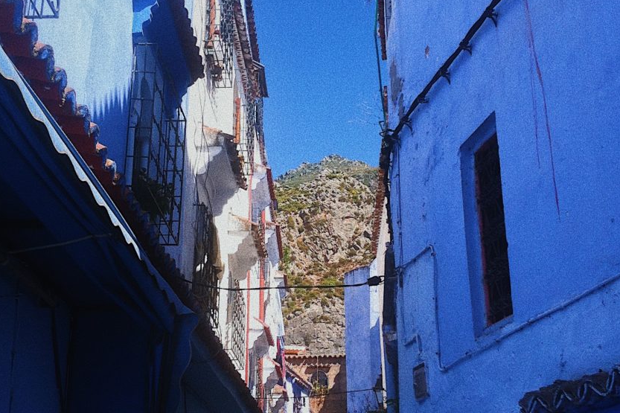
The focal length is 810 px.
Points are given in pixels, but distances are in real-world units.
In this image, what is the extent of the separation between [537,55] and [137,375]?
3.94 metres

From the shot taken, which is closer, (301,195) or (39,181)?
(39,181)

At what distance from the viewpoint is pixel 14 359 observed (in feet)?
16.2

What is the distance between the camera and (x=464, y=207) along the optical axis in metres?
7.84

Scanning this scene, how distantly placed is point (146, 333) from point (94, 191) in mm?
2029

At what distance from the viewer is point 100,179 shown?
5.45m

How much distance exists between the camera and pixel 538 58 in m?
6.43

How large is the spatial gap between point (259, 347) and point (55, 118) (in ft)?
50.7

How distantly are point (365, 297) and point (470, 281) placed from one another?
58.3 feet

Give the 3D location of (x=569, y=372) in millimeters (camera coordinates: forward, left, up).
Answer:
(5661, -1812, -1161)

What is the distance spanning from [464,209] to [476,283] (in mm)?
730

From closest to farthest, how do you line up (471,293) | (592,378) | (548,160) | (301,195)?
1. (592,378)
2. (548,160)
3. (471,293)
4. (301,195)

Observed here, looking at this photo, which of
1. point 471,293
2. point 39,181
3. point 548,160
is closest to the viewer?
point 39,181

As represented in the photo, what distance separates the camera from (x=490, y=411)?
23.1ft

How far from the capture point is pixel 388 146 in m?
10.9

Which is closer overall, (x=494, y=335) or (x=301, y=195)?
(x=494, y=335)

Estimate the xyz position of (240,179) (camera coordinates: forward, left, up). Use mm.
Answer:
(12953, 1108, 429)

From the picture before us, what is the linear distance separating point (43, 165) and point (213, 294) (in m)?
8.26

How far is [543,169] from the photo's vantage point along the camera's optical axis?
620cm

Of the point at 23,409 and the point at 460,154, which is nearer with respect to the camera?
the point at 23,409

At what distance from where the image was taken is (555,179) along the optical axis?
6004 millimetres

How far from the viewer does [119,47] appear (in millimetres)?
7824

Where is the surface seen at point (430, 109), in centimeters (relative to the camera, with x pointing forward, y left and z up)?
(925, -137, 110)
